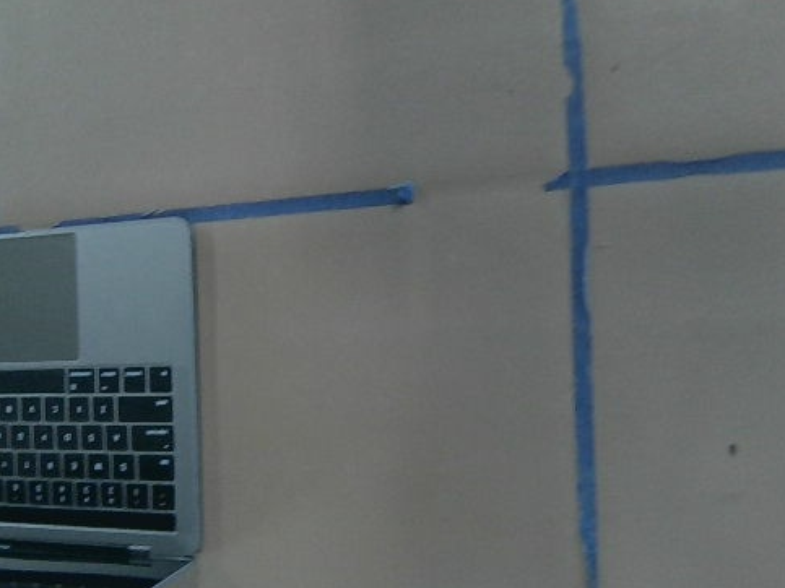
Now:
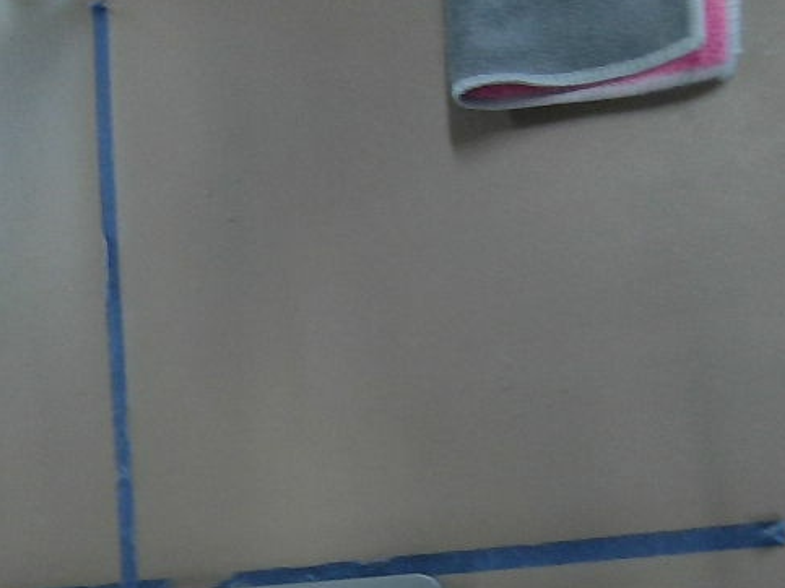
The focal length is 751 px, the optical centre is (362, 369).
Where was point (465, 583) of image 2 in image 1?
[209, 228]
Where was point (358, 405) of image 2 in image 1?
[151, 99]
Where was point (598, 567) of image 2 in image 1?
[294, 217]
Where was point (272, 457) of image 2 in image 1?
[90, 137]
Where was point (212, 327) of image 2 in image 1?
[55, 37]
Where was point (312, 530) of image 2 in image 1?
[113, 190]
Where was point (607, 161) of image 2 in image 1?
out of view
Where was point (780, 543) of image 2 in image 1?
[408, 201]
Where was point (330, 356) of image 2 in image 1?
[135, 62]
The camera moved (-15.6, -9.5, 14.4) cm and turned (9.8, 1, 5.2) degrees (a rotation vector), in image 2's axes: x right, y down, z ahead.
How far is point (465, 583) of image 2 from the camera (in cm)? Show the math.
Match in image 1: (209, 228)
Lens distortion: small
With the camera's turn undone = (209, 228) rotated by (-9.8, -1, -5.2) degrees = (192, 372)
Shift in x = 192 - 465 = -273 px
Pixels from centre = 192 - 362 = -170 px
Depth = (focal length * move right - pixels from centre * move ahead) / shift = (751 * (-15.6) - (-170) * 14.4) / (-273) = (-11715.6 - (-2448)) / (-273) = -9267.6 / (-273) = 33.9 cm
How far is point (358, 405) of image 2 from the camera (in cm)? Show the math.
Match in image 1: (151, 99)
Lens distortion: small
With the camera's turn undone = (151, 99) rotated by (-9.8, -1, -5.2) degrees = (129, 255)
Shift in x = 129 - 358 = -229 px
Pixels from centre = 129 - 362 = -233 px
Depth = (focal length * move right - pixels from centre * move ahead) / shift = (751 * (-15.6) - (-233) * 14.4) / (-229) = (-11715.6 - (-3355.2)) / (-229) = -8360.4 / (-229) = 36.5 cm
